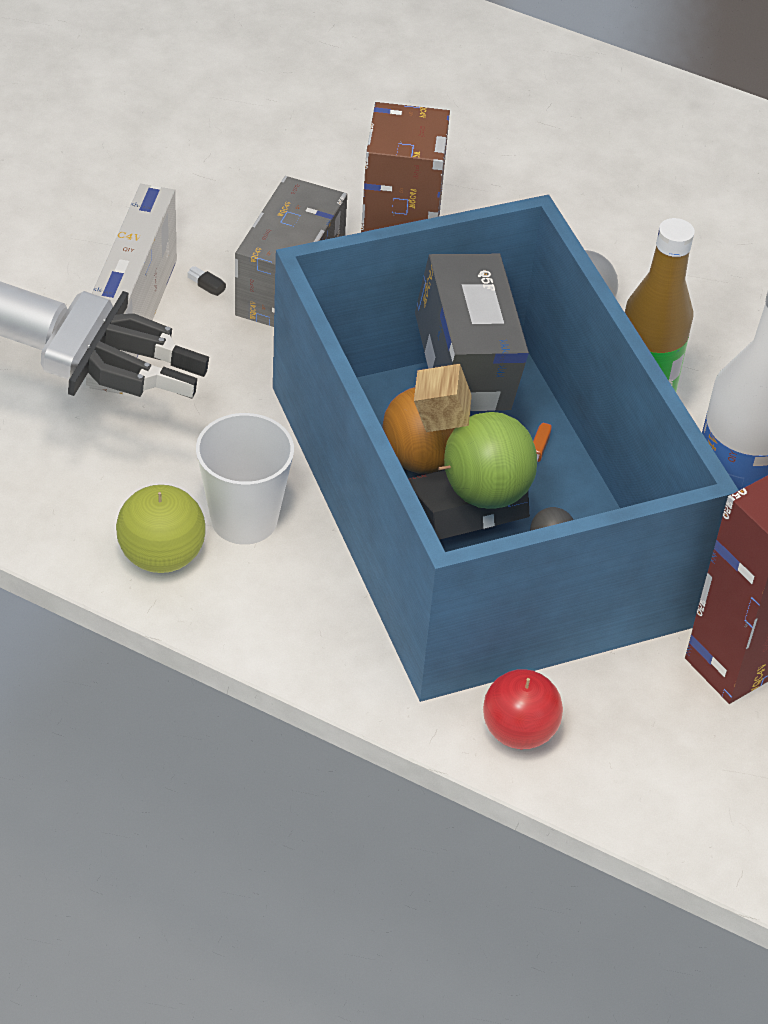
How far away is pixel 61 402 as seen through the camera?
1913mm

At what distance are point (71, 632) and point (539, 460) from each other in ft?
2.736

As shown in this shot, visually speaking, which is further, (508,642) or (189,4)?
(189,4)

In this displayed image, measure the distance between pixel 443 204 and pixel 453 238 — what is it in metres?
0.275

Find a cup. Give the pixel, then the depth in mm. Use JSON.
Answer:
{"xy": [244, 460], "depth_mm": 1820}

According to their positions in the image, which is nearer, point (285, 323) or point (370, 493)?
point (370, 493)

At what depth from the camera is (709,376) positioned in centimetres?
198.4

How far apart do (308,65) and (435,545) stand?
85.4 cm

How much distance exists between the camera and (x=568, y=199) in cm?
214.6

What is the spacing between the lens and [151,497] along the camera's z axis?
175.0cm

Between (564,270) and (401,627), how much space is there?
372mm

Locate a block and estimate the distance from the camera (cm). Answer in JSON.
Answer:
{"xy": [442, 398], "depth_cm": 172.2}

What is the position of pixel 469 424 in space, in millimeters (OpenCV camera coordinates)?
(71, -73, 1743)

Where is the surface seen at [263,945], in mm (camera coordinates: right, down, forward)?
(-130, 467, 2249)

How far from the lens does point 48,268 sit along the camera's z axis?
2.032 meters

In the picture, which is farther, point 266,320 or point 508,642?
point 266,320

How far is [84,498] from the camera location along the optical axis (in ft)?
6.026

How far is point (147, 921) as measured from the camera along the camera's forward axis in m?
2.260

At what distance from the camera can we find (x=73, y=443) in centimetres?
188.0
